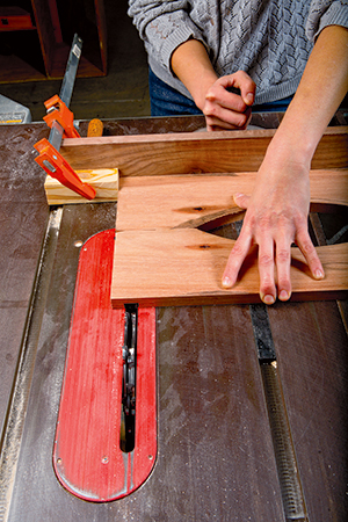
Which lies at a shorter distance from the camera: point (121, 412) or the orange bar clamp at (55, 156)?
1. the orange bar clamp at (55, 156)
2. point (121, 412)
2
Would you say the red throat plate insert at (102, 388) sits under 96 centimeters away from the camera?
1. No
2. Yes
2
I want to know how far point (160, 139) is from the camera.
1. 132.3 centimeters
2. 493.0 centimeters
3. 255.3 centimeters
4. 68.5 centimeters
4
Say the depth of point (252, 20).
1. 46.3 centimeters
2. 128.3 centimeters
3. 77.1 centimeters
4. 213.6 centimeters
3
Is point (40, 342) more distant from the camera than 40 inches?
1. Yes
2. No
2
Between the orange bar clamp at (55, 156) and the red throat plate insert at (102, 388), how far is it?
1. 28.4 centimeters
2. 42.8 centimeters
1
